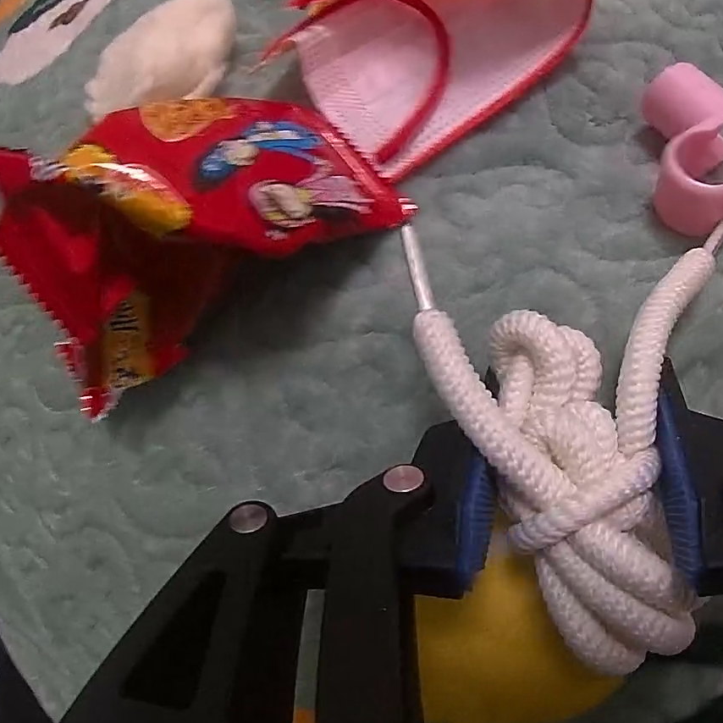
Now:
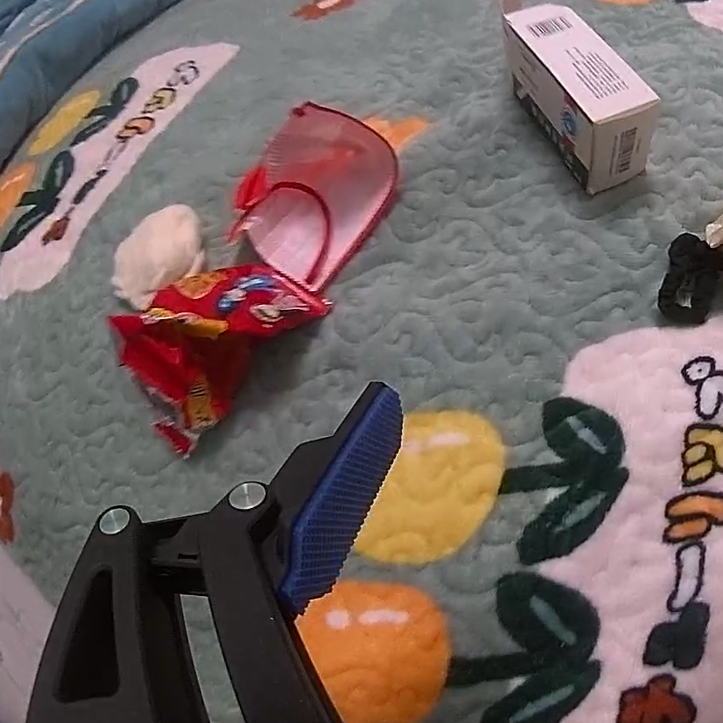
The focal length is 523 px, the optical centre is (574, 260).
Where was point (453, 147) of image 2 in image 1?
[673, 20]
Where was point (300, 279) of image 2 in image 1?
[368, 151]
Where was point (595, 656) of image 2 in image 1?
out of view
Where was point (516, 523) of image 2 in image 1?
[658, 710]
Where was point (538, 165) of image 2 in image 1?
out of view
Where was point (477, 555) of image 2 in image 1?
out of view
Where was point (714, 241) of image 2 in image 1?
out of view
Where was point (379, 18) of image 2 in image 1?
out of view
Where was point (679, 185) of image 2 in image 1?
out of view
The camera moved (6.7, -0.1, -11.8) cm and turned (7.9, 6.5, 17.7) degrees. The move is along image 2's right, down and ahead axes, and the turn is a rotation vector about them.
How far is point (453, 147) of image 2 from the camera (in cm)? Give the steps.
Same point in image 1: (673, 20)
Lens distortion: too large to triangulate
Depth ≈ 32.2 cm
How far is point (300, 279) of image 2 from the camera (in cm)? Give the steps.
Same point in image 1: (368, 151)
Lens distortion: too large to triangulate
Depth ≈ 25.9 cm
